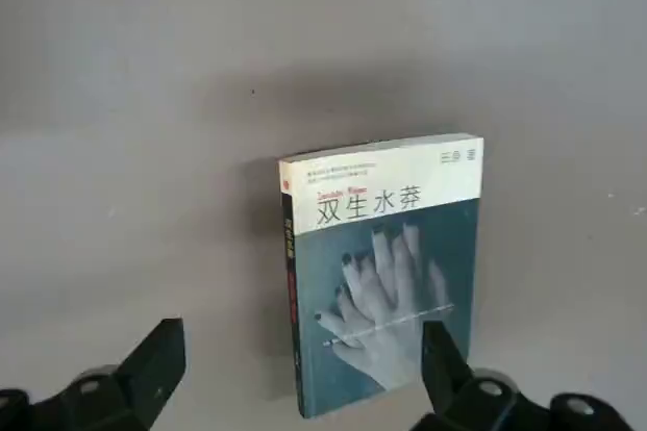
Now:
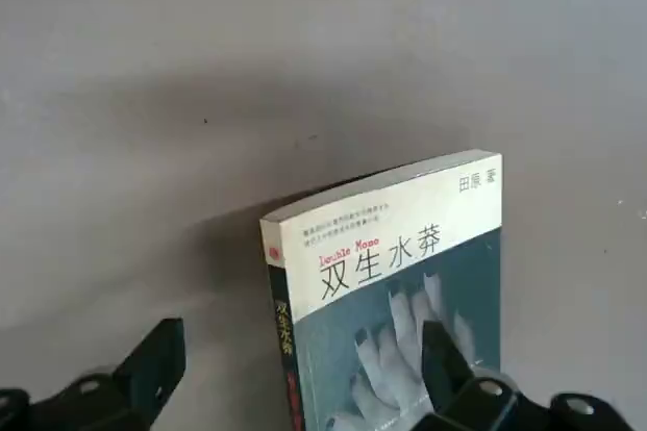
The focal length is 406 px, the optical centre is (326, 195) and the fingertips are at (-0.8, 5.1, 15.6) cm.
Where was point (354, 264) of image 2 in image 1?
[345, 204]
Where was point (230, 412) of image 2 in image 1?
[250, 302]
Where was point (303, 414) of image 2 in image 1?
[297, 304]
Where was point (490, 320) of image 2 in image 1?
[463, 273]
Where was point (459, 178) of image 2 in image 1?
[441, 153]
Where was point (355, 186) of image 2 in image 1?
[353, 148]
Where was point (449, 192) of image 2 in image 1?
[431, 162]
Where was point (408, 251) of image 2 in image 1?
[391, 202]
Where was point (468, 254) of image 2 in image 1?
[445, 215]
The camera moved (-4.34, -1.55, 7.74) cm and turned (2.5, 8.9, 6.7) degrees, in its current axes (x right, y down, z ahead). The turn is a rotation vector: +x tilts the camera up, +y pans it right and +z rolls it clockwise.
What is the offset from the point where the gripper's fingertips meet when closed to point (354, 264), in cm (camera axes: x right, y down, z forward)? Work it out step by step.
Same point in image 1: (345, 204)
Lens distortion: small
With the camera's turn undone = (345, 204) rotated by (-2.5, -8.9, -6.7) degrees = (284, 223)
Shift in x = 284 − 354 = -70 px
Pixels from centre = 284 − 326 = -42 px
Depth = (focal length × move right − pixels from centre × move ahead) / shift = (406 × (-4.34) − (-42) × 7.74) / (-70) = (-1762.04 − (-325.08)) / (-70) = -1436.96 / (-70) = 20.5 cm
Right of the camera = (x − centre x) × depth / focal length = (354 − 326) × 20.5 / 406 = 1.4 cm
Down from the camera = (y − centre y) × depth / focal length = (264 − 195) × 20.5 / 406 = 3.5 cm
From the fingertips = (right, down, depth) − fingertips = (1.4, 3.5, 20.5) − (-0.8, 5.1, 15.6) = (2.2, -1.6, 4.9) cm
Would closing now pinch that exact spot? no
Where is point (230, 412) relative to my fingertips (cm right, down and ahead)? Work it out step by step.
Same point in image 1: (250, 302)
Lens distortion: small
With the camera's turn undone = (250, 302) rotated by (-2.5, -8.9, -6.7) degrees = (196, 338)
Shift in y = 338 − 412 = -74 px
Pixels from centre = 338 − 195 = 143 px
Depth = (focal length × move down − pixels from centre × move ahead) / shift = (406 × (-1.55) − 143 × 7.74) / (-74) = (-629.3 − 1106.82) / (-74) = -1736.12 / (-74) = 23.5 cm
Right of the camera ≈ -5.6 cm
Down from the camera ≈ 12.8 cm
From the fingertips = (right, down, depth) − fingertips = (-5.6, 12.8, 23.5) − (-0.8, 5.1, 15.6) = (-4.8, 7.7, 7.9) cm
Would closing now pinch that exact spot? no
